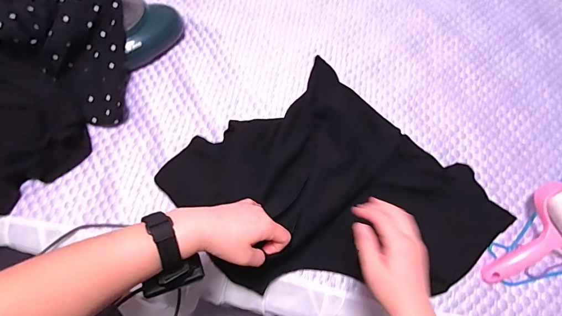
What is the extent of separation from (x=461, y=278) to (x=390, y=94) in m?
0.355

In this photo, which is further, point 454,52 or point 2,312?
point 454,52

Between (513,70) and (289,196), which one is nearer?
(289,196)

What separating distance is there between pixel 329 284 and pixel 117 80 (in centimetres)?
51.8

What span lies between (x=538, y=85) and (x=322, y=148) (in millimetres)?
493

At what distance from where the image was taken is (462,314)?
53.1 cm

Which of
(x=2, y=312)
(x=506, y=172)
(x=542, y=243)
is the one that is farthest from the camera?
(x=506, y=172)

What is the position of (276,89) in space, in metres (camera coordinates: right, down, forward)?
(-0.008, -0.137, 0.674)

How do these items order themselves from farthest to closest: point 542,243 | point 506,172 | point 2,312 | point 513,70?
point 513,70 > point 506,172 > point 542,243 > point 2,312

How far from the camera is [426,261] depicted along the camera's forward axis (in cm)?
39.8

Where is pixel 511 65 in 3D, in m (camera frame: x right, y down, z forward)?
(0.491, -0.197, 0.720)

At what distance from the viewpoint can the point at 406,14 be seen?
0.756 meters

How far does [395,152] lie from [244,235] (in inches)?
13.41

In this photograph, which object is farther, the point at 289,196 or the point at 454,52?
the point at 454,52

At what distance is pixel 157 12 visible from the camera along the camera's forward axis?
0.665 metres

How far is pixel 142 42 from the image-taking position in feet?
2.144

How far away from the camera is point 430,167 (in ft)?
1.971

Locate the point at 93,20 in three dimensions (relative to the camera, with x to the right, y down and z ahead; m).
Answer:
(-0.324, -0.239, 0.585)

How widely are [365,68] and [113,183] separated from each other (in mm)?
529

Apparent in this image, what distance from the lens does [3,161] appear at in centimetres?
56.0

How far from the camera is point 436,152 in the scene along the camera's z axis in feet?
2.055

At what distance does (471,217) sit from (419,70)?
30.9cm

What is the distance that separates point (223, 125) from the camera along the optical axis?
63.7cm
